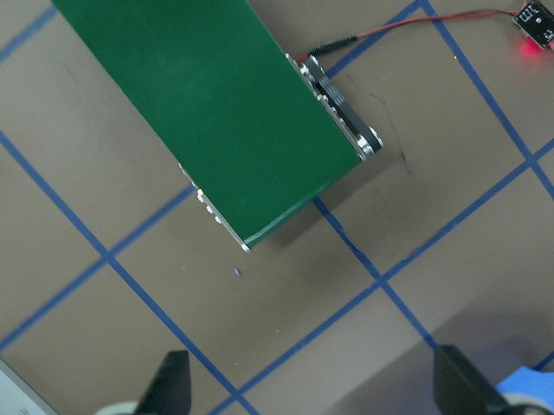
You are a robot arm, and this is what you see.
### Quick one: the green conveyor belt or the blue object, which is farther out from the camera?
the blue object

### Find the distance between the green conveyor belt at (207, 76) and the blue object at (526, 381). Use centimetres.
54.1 centimeters

